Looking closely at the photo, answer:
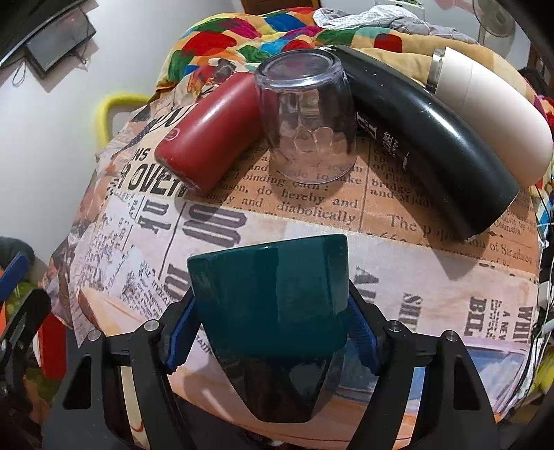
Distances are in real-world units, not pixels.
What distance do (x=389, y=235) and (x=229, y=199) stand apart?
127 mm

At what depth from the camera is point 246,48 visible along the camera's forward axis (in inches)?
18.99

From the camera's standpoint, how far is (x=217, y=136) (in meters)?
0.145

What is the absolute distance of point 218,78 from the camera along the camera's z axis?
356 millimetres

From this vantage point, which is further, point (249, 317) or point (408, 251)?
point (408, 251)

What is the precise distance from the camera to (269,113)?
0.118 m

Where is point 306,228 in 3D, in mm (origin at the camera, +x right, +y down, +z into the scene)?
(25, 0, 148)

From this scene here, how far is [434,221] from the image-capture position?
0.397 ft

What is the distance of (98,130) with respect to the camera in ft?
2.652

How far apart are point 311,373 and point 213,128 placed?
16.4 centimetres

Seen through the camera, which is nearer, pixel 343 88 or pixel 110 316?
pixel 343 88

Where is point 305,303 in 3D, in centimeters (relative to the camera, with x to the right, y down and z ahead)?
(1.3, 2.7, 7.3)

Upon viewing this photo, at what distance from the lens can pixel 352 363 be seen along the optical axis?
10.7 cm

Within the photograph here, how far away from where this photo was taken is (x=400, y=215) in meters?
0.131

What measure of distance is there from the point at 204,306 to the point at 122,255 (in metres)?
0.175

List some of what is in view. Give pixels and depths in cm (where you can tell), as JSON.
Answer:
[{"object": "dark teal cup", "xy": [273, 294], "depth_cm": 7.3}, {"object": "white flask", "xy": [492, 104]}, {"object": "upside-down clear glass", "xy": [304, 121]}]

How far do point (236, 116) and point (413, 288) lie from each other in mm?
176
